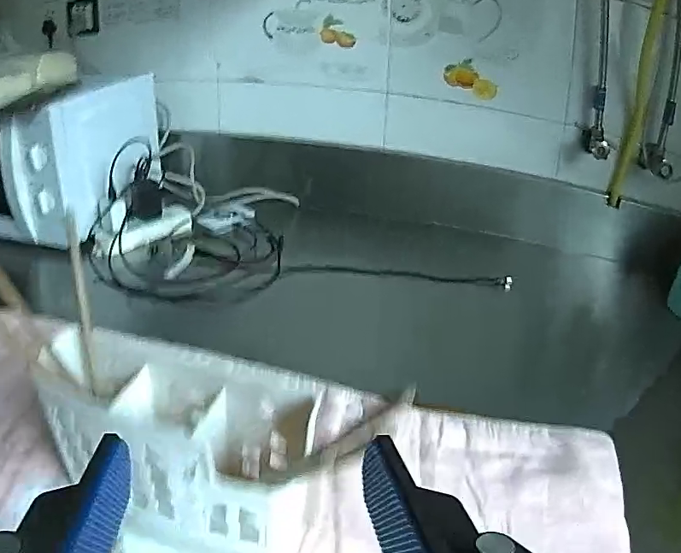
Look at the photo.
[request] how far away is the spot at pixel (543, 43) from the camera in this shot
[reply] 81.6 centimeters
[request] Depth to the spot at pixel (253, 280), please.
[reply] 74.9 centimeters
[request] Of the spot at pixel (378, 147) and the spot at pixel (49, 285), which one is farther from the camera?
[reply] the spot at pixel (378, 147)
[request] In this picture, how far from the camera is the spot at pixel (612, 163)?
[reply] 88.0 centimeters
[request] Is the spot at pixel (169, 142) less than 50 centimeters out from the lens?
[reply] no
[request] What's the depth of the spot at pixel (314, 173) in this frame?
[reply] 100.3 centimeters
